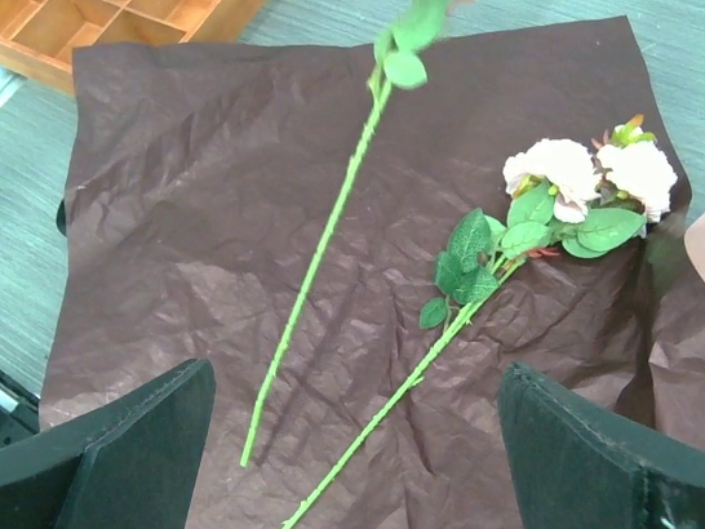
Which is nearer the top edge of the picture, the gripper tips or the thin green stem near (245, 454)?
the gripper tips
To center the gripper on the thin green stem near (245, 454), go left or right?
left
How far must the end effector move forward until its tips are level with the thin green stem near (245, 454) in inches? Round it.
4 in
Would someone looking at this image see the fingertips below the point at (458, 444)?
no
